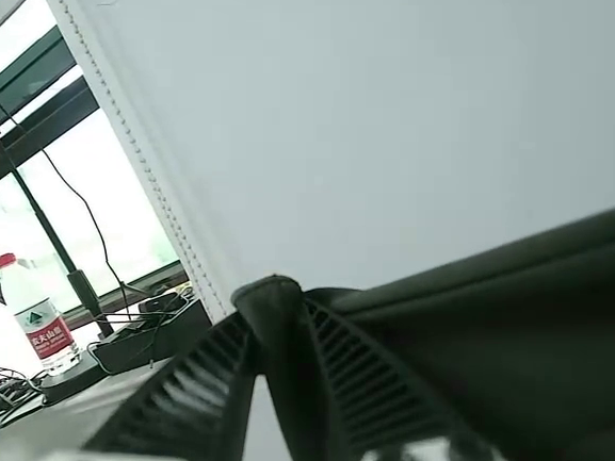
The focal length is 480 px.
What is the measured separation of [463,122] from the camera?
0.52 m

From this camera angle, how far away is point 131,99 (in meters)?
0.61

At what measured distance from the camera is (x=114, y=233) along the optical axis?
1583mm

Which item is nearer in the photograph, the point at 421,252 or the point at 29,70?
the point at 421,252

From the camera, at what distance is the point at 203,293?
631 millimetres

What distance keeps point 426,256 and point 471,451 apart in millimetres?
495

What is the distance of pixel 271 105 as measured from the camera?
570 mm

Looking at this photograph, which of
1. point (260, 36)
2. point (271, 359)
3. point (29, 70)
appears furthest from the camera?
point (29, 70)

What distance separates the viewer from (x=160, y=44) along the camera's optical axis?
1.926 ft

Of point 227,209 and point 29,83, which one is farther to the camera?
point 29,83

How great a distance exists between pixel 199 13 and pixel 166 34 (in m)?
0.05

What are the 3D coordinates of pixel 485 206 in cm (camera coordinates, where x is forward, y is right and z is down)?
(52.8, 19.6, -2.7)

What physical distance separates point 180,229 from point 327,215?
0.633 ft

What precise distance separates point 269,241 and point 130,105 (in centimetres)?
24.5

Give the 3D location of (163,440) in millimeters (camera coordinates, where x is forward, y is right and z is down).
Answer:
(84, -25, 36)

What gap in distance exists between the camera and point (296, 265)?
605 millimetres

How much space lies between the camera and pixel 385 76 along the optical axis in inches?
20.91
